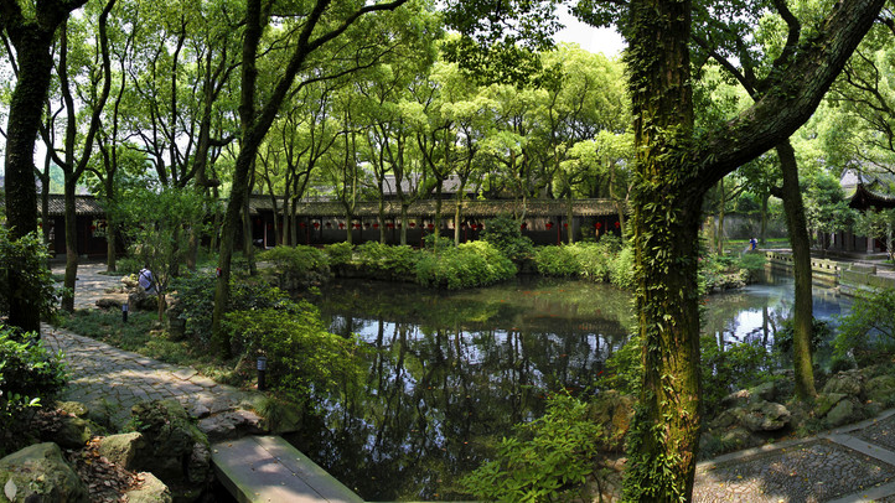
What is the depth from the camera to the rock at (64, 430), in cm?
440.6
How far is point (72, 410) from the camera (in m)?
4.80
